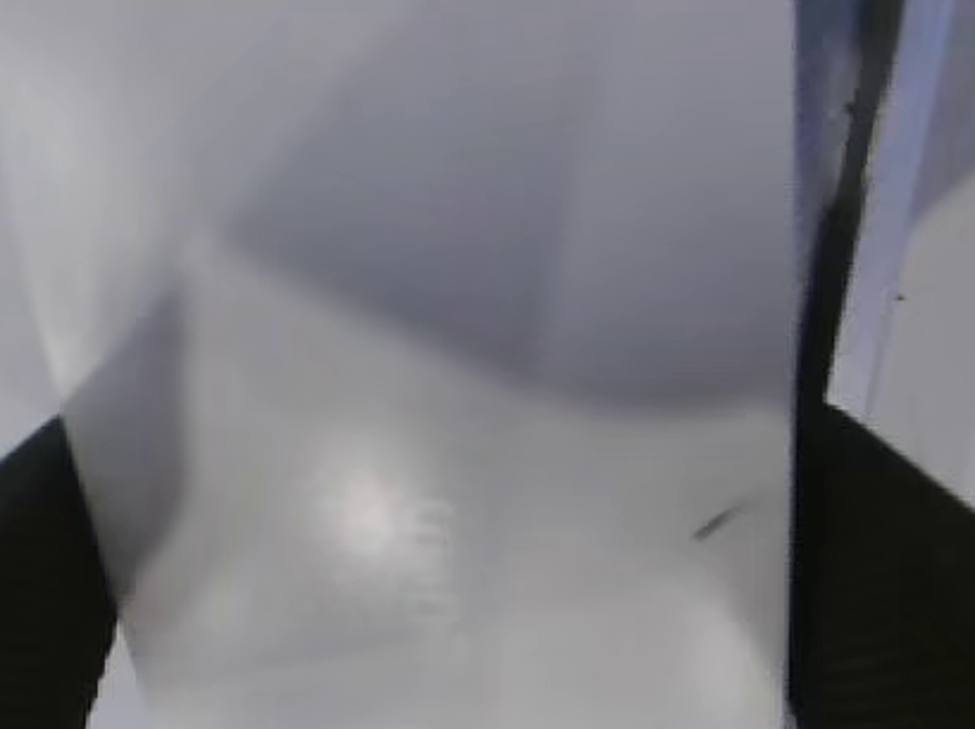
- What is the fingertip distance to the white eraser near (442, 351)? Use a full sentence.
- The white eraser near (442, 351) is located 2.4 cm from the end effector's fingertips.
